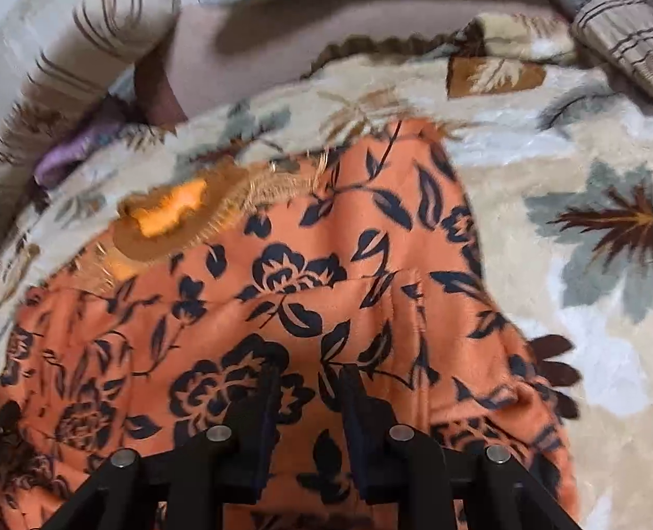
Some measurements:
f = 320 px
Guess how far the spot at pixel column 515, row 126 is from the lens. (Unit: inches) About 9.3 in.
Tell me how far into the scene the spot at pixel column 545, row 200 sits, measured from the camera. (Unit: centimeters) The camera is 18.3 cm from the spot at pixel column 545, row 200.
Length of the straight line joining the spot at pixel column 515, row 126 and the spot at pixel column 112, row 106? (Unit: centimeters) They're about 60.3 cm apart.
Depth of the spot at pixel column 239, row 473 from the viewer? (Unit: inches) Somewhere near 2.5 in.
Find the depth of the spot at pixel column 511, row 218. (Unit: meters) I'd say 0.184 m.
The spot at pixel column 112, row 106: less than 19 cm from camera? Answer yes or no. No
